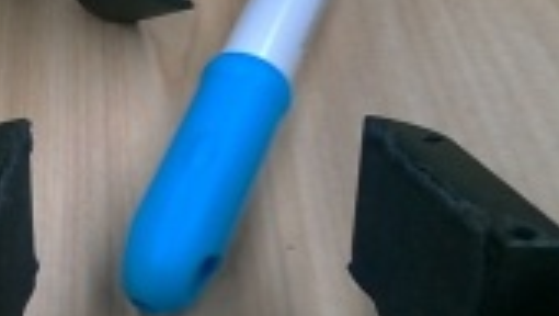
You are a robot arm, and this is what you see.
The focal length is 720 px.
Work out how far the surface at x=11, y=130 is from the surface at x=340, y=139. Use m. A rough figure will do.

0.07

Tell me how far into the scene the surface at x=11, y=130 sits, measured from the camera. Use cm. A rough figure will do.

9

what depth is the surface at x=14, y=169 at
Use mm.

81

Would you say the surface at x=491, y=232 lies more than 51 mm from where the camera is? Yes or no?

yes

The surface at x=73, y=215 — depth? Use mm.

126

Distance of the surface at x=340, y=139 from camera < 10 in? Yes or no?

yes

